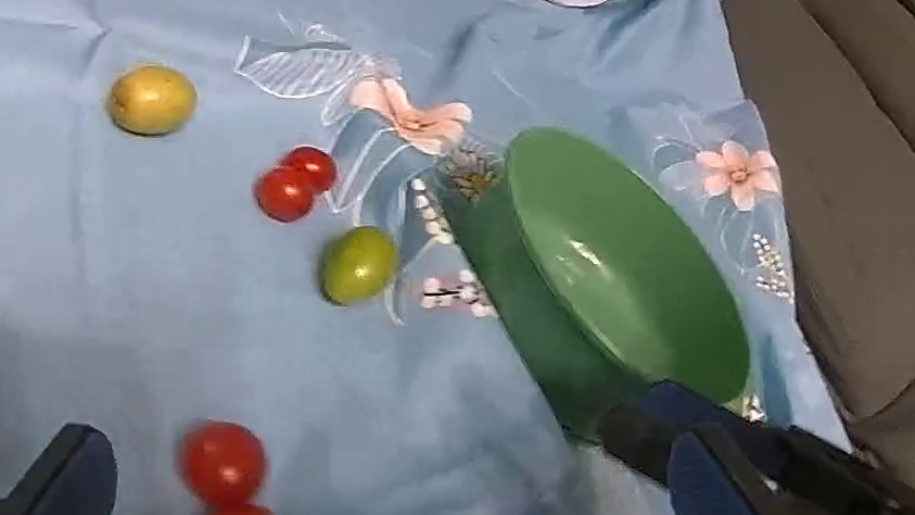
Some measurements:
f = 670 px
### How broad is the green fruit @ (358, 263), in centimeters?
approximately 4.2 centimetres

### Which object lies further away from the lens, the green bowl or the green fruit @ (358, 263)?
the green bowl

